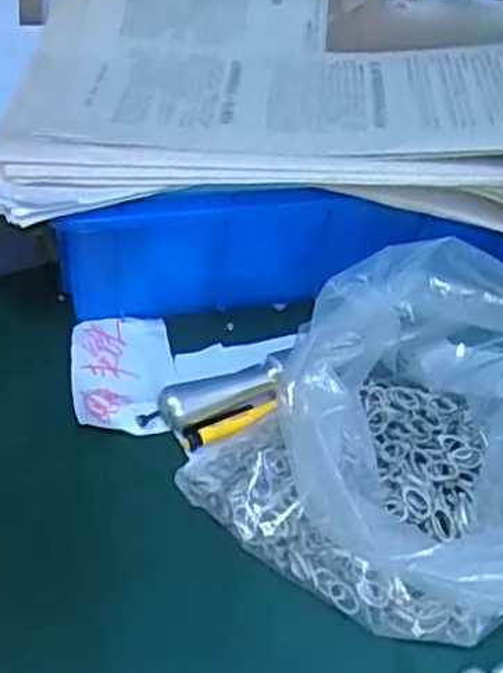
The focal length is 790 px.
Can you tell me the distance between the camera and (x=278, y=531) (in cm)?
34.7

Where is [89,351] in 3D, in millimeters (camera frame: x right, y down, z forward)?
(-85, 8, 416)

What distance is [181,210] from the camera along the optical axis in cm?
37.8

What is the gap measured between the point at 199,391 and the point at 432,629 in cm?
15.0

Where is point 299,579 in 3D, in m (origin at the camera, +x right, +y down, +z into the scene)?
(0.021, 0.105, 0.344)

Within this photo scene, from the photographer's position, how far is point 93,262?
1.290 ft

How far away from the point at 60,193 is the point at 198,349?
0.379 feet

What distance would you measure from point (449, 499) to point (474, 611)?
4.7 cm

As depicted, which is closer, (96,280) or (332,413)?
(332,413)

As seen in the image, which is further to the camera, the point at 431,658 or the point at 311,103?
the point at 311,103

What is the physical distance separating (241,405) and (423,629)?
0.133 m

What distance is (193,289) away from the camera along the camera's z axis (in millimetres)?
429

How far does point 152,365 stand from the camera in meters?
0.419

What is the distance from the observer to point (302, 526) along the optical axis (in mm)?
346

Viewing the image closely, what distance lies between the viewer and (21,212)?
1.164ft

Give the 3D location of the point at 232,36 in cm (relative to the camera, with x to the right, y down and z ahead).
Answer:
(-1.1, -16.8, 44.5)

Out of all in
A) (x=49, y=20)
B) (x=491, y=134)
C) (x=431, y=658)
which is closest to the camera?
(x=431, y=658)

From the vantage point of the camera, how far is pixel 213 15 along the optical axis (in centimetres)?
45.4

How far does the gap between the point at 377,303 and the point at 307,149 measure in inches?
3.10

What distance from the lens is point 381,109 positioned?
0.387m

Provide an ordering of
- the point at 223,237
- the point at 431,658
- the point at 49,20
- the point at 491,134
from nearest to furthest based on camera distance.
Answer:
the point at 431,658 → the point at 491,134 → the point at 223,237 → the point at 49,20

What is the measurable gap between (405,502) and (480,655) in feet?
0.221
